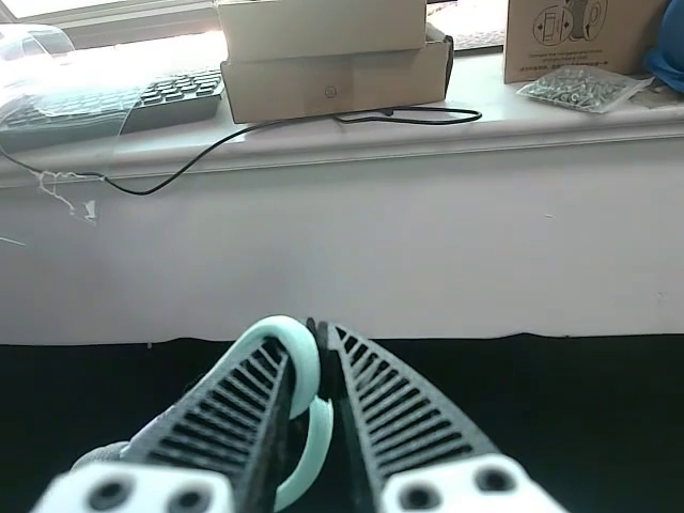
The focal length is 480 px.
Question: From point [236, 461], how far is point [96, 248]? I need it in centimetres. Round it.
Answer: approx 48 centimetres

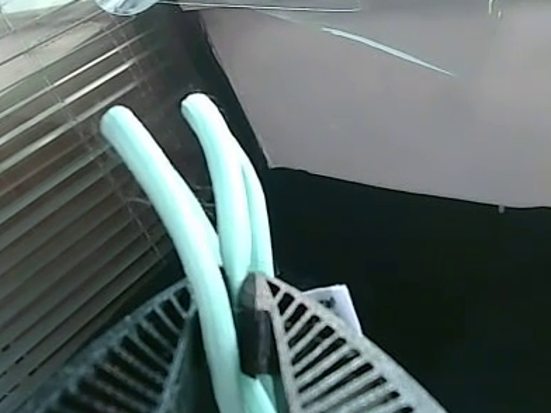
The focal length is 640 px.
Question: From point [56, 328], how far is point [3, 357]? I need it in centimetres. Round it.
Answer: approx 6 centimetres

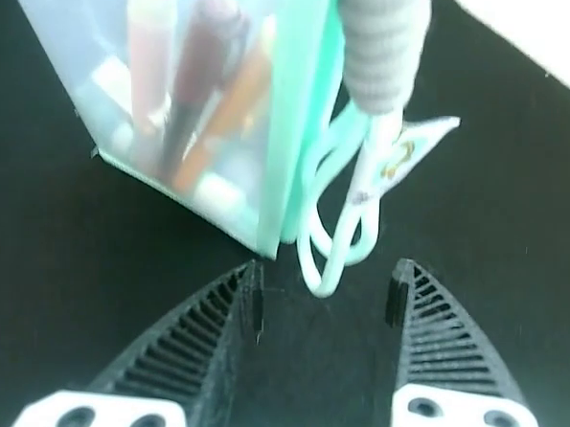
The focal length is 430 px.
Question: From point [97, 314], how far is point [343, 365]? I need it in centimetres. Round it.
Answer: approx 13 centimetres

